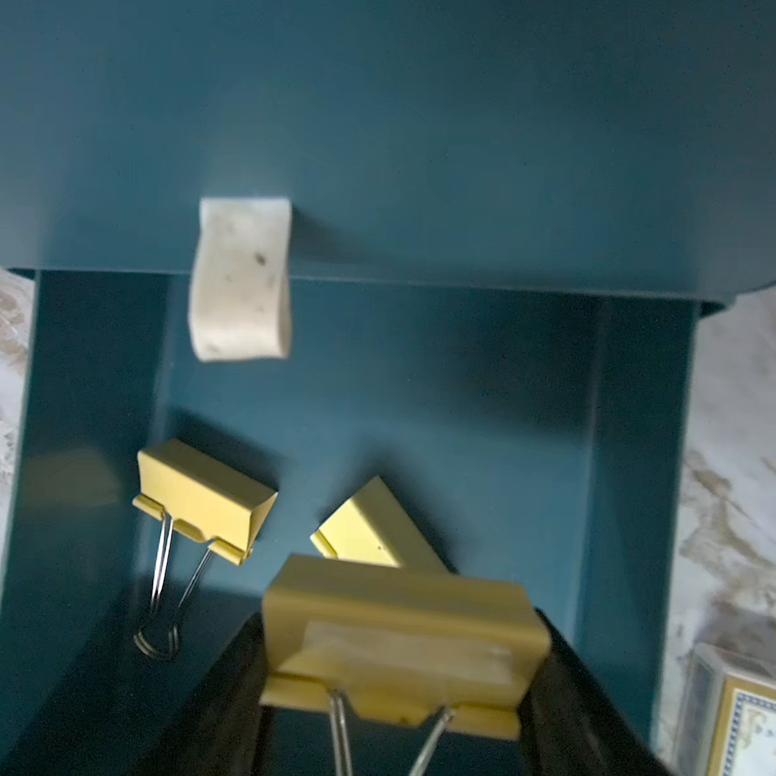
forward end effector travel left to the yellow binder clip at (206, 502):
2.6 in.
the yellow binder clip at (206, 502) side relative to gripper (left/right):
Left.
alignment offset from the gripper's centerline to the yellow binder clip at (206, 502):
2.9 in to the left, 0.9 in down.
